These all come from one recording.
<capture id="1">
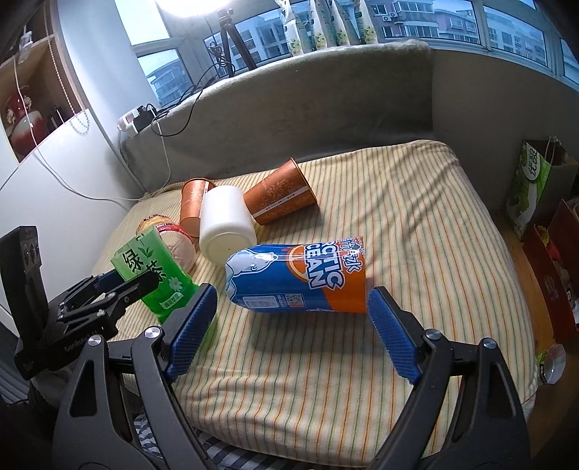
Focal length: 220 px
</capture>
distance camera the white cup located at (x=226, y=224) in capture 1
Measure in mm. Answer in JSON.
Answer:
{"answer_mm": 239}
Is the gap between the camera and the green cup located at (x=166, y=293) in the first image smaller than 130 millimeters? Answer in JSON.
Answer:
{"answer": false}
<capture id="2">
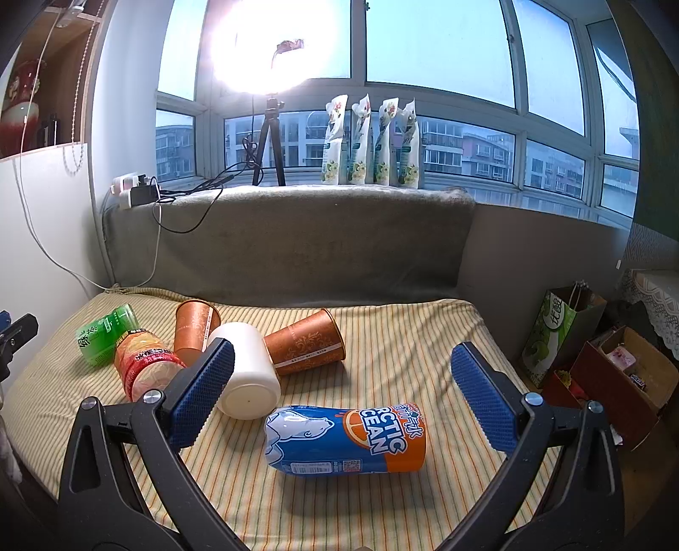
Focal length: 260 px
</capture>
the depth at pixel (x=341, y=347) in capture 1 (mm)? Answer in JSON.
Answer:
{"answer_mm": 168}
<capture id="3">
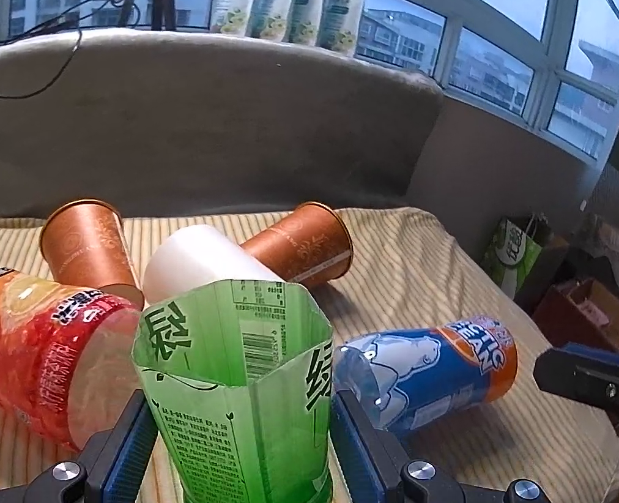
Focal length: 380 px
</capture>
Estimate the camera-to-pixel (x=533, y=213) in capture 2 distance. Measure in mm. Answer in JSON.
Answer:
{"answer_mm": 438}
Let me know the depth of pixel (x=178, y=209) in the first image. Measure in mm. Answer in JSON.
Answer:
{"answer_mm": 447}
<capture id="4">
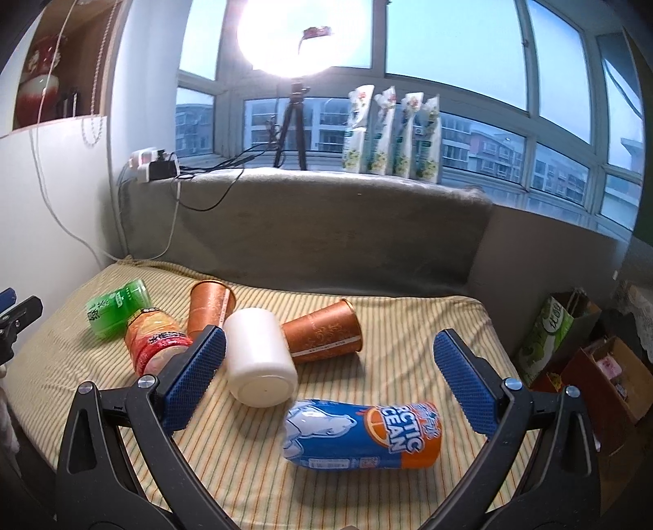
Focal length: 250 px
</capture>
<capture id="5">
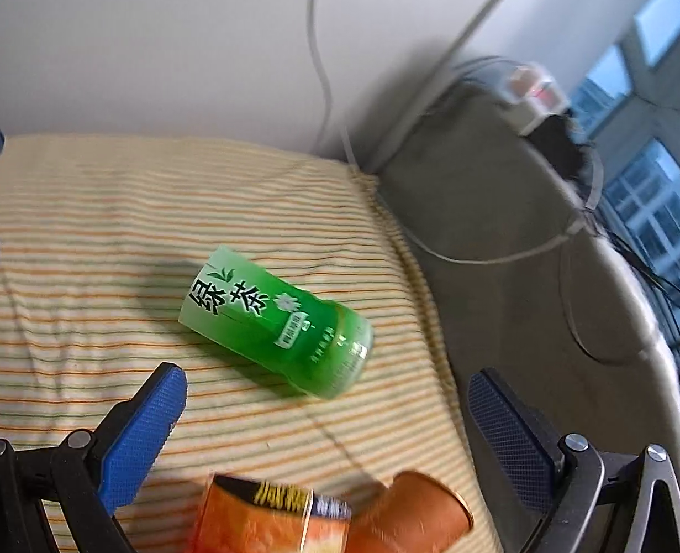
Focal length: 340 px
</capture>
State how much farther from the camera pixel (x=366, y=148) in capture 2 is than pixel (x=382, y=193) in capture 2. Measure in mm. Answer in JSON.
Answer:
{"answer_mm": 116}
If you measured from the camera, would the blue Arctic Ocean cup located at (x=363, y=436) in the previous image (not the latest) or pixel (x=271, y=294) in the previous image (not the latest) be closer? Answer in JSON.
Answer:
{"answer": "blue Arctic Ocean cup located at (x=363, y=436) in the previous image (not the latest)"}
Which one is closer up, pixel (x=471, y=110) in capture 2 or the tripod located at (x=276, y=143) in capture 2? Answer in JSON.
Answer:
{"answer": "tripod located at (x=276, y=143) in capture 2"}
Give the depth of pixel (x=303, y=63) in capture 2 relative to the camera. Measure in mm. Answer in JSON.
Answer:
{"answer_mm": 437}
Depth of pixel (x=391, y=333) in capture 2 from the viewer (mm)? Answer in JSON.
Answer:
{"answer_mm": 369}
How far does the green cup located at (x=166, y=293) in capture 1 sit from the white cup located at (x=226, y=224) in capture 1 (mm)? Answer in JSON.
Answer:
{"answer_mm": 100}
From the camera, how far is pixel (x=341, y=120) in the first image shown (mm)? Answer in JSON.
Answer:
{"answer_mm": 388}
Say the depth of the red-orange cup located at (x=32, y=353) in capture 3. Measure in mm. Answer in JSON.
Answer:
{"answer_mm": 121}
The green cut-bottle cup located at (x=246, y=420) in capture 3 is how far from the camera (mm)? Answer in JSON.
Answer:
{"answer_mm": 85}
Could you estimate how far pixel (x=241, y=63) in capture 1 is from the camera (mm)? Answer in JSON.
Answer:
{"answer_mm": 436}
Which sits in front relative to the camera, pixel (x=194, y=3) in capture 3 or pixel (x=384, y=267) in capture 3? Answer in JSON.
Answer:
{"answer": "pixel (x=384, y=267) in capture 3"}
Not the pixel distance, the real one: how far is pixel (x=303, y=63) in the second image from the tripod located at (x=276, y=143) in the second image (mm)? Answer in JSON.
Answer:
{"answer_mm": 202}
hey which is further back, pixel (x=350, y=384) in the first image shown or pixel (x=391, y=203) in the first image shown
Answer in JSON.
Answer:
{"answer": "pixel (x=391, y=203) in the first image shown"}
